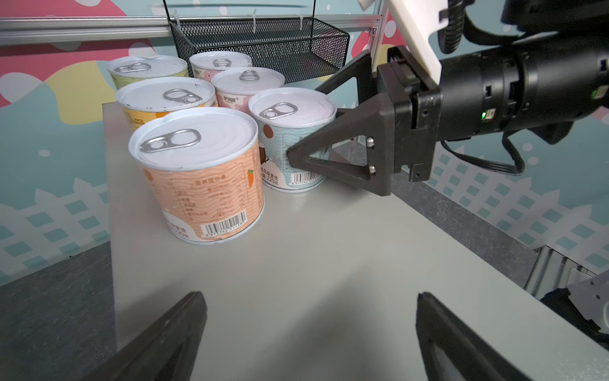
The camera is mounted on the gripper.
Q: How far across, left or right, is the light-blue can at (290,111) from the jaws? Answer in cm.
A: I'd say 1.2 cm to the left.
Q: How far across, left or right, is the orange can at (195,148) from the jaws? Answer in cm.
A: I'd say 6.6 cm to the left.
Q: 6 cm forward along the gripper axis — would that still leave it short of the light-blue can at (290,111)? Write 1 for yes and 0 for no.
A: 1
